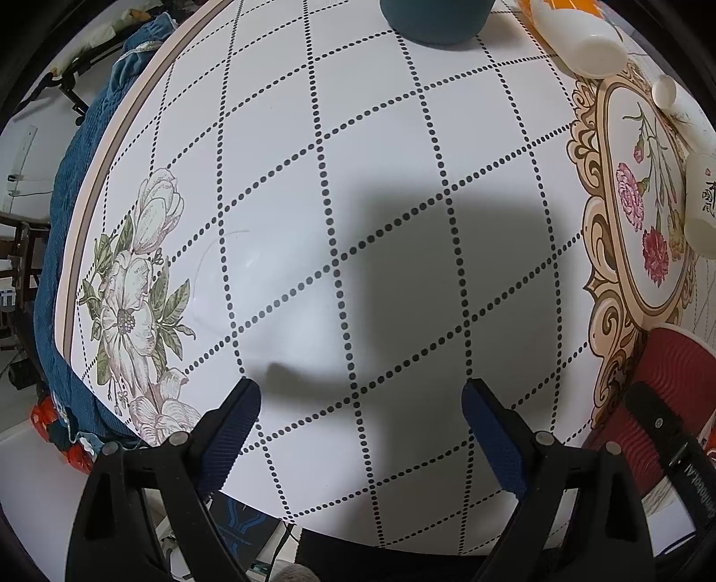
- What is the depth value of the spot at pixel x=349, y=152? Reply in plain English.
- Roughly 0.117 metres.
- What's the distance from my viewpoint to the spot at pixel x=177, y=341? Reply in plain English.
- I'd say 0.130 metres.
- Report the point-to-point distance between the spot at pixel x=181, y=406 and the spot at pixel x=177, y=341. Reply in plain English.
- Around 0.042 metres.
